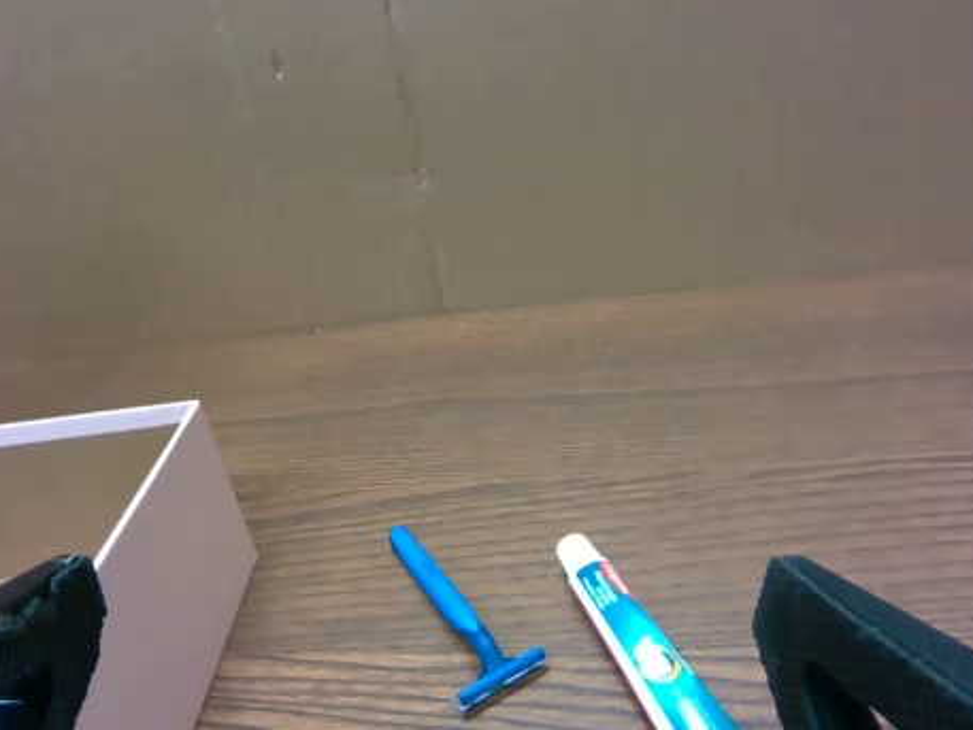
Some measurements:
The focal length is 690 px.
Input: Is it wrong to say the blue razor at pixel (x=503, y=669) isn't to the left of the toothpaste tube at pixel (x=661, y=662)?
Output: yes
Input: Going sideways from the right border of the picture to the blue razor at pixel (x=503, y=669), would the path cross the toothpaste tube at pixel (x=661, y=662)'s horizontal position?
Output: yes
